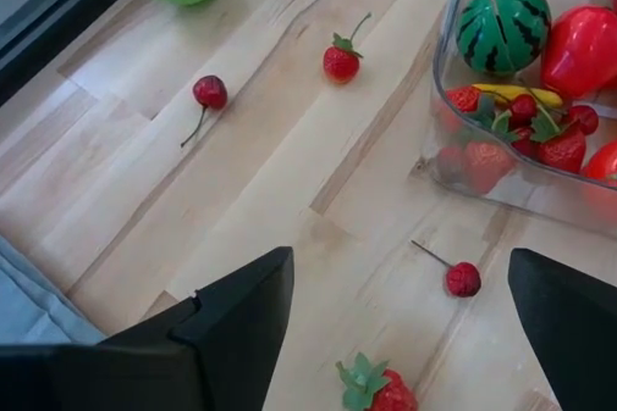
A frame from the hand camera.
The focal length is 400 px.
Would a leftward sideways sweep of the gripper, in the camera's view, be the direction that could clip the striped green melon?
Answer: no
Which side of the image is free of the striped green melon, right or left?
Answer: left
